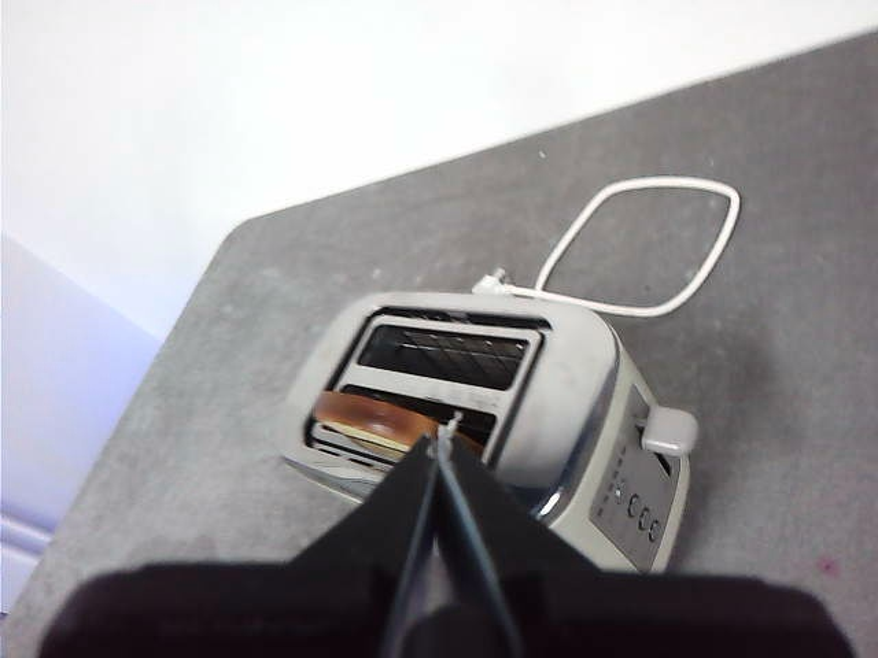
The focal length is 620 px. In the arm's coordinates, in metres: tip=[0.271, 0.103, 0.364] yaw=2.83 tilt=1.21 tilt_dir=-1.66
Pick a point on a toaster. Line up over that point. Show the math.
Toaster: at (576, 398)
Spot straight below the gripper: below the picture
Offset right in the picture: about -0.014 m
Offset up in the picture: about 0.132 m
Picture right, in the arm's axes = (cos(yaw), sin(yaw)) = (cos(2.83), sin(2.83)) = (-0.952, 0.307)
Picture up, in the arm's axes = (-sin(yaw), cos(yaw)) = (-0.307, -0.952)
Move = offset right * picture right + offset up * picture up = -0.014 * (-0.952, 0.307) + 0.132 * (-0.307, -0.952) = (-0.027, -0.130) m
New position = tip + move = (0.271, 0.103) + (-0.027, -0.130) = (0.244, -0.027) m
Length of the move = sqrt((-0.027)^2 + (-0.130)^2) = 0.133 m
Lined up already (within 0.02 m)? 0.133 >= 0.02, so no
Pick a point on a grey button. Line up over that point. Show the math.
Grey button: at (668, 432)
Spot straight below the gripper: below the picture
Offset right in the picture: about 0.021 m
Offset up in the picture: about 0.127 m
Picture right, in the arm's axes = (cos(yaw), sin(yaw)) = (cos(2.83), sin(2.83)) = (-0.952, 0.307)
Picture up, in the arm's axes = (-sin(yaw), cos(yaw)) = (-0.307, -0.952)
Move = offset right * picture right + offset up * picture up = 0.021 * (-0.952, 0.307) + 0.127 * (-0.307, -0.952) = (-0.059, -0.114) m
New position = tip + move = (0.271, 0.103) + (-0.059, -0.114) = (0.212, -0.011) m
Length of the move = sqrt((-0.059)^2 + (-0.114)^2) = 0.128 m
Lined up already (within 0.02 m)? 0.128 >= 0.02, so no
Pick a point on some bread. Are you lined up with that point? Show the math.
Bread: at (369, 417)
Spot straight below the gripper: below the picture
Offset right in the picture: about -0.134 m
Offset up in the picture: about 0.145 m
Picture right, in the arm's axes = (cos(yaw), sin(yaw)) = (cos(2.83), sin(2.83)) = (-0.952, 0.307)
Picture up, in the arm's axes = (-sin(yaw), cos(yaw)) = (-0.307, -0.952)
Move = offset right * picture right + offset up * picture up = -0.134 * (-0.952, 0.307) + 0.145 * (-0.307, -0.952) = (0.083, -0.179) m
New position = tip + move = (0.271, 0.103) + (0.083, -0.179) = (0.354, -0.076) m
Length of the move = sqrt(0.083^2 + (-0.179)^2) = 0.197 m
Lined up (within 0.02 m)? 0.197 >= 0.02, so no
